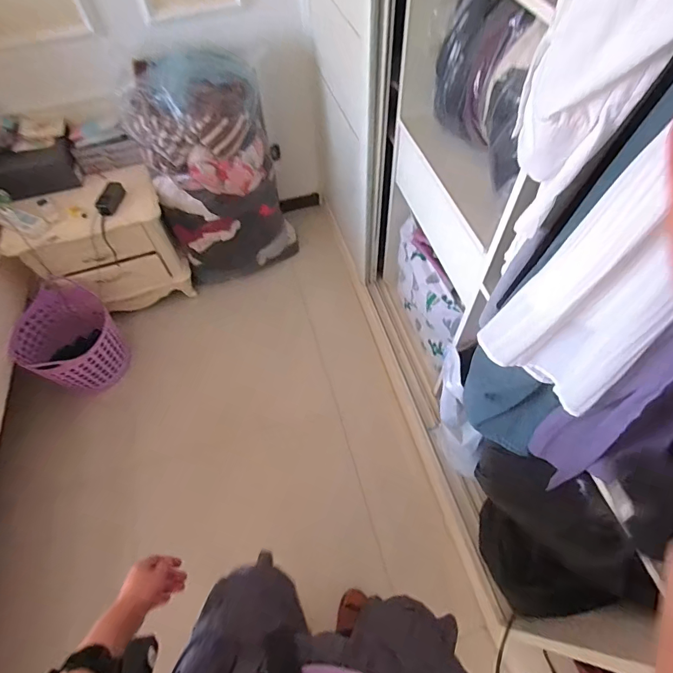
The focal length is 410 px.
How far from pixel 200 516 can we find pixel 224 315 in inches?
36.70

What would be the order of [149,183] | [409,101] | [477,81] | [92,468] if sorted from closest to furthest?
1. [477,81]
2. [409,101]
3. [149,183]
4. [92,468]

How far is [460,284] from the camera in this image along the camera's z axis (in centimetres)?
108.6

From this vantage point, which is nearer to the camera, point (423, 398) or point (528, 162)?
point (528, 162)

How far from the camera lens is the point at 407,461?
2057 millimetres

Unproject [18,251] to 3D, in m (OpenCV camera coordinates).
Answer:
(-1.140, -0.303, 1.473)

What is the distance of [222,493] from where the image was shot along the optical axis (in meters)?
1.917

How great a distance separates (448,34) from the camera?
99.7 cm

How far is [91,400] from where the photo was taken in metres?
1.703

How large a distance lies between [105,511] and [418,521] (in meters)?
1.343

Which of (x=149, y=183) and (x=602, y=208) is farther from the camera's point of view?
(x=149, y=183)

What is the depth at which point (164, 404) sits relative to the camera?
6.183 feet

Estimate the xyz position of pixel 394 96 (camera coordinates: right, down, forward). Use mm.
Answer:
(159, -663, 1134)

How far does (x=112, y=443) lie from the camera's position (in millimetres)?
1786

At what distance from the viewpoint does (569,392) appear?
645mm

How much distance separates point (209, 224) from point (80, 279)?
20.99 inches

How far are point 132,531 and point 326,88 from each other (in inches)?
79.03

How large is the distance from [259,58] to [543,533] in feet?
6.120

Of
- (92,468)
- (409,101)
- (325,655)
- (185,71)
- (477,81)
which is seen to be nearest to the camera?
(325,655)

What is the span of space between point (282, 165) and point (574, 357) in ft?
5.841

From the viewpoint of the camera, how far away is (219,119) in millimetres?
1431

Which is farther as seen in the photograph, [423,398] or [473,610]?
[423,398]

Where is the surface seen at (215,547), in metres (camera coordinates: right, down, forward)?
(-0.547, 0.956, 1.862)
